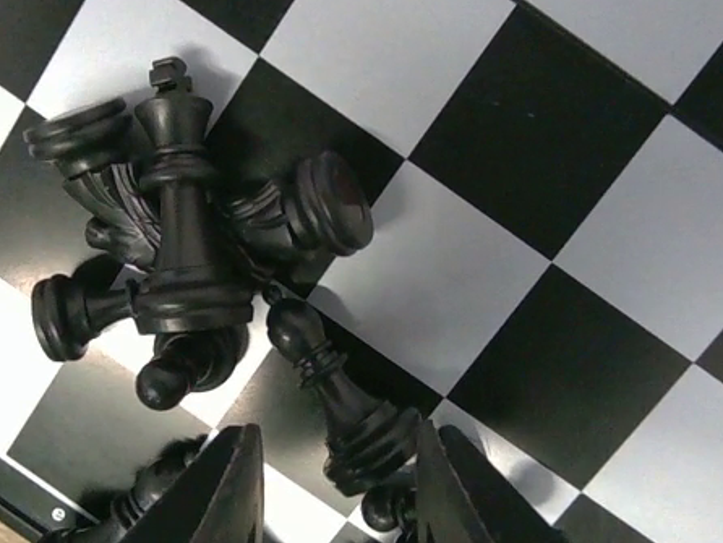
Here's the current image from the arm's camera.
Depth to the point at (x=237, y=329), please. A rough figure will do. ~5 in
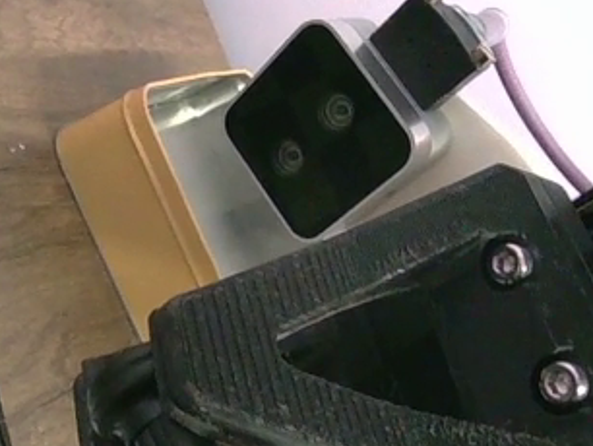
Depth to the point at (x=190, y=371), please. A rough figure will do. ~4 in
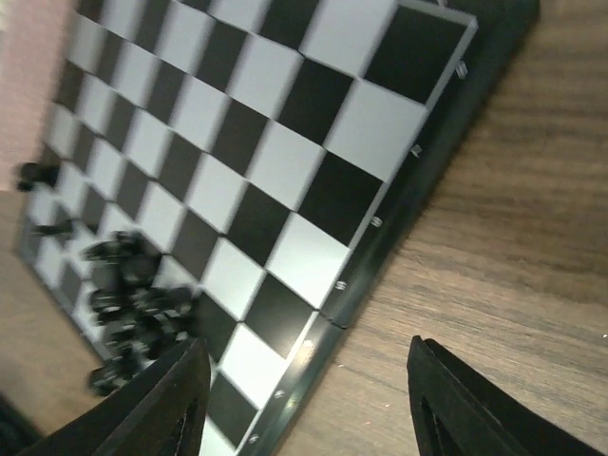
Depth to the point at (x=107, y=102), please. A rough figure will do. ~10 in
